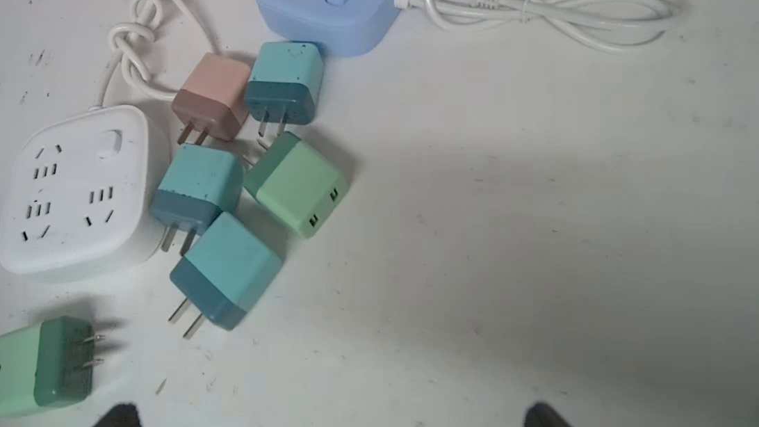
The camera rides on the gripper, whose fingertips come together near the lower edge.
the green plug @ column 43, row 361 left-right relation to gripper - Left.
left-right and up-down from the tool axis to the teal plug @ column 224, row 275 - Left by 0.053 metres / down by 0.073 metres.
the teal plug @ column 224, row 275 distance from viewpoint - 0.244 metres.
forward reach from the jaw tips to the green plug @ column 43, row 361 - 0.113 metres.
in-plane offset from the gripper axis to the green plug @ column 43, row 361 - Left by 0.148 metres / down by 0.111 metres.
